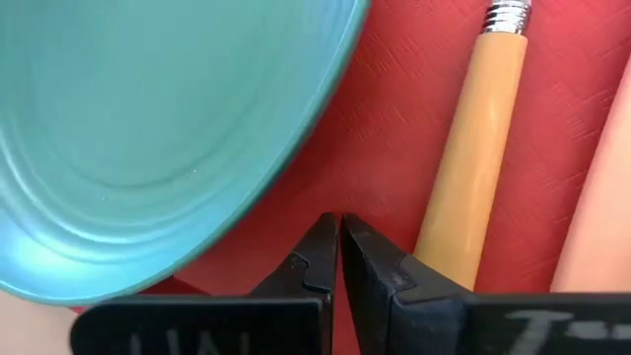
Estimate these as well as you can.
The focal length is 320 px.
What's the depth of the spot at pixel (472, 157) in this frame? I'd estimate 8.3 cm.
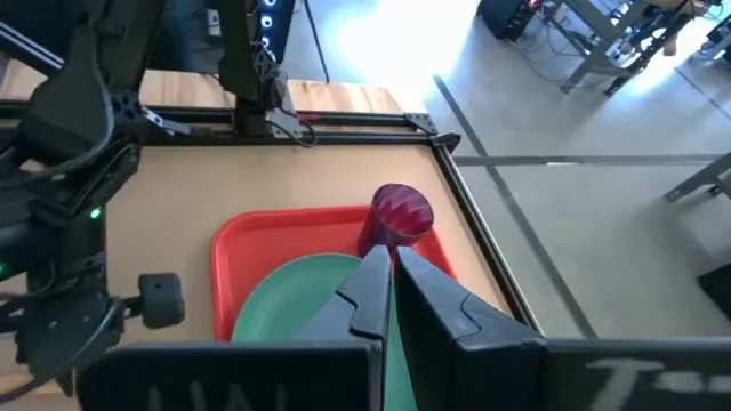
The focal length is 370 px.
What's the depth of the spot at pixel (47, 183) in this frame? I'd estimate 27.7 cm.
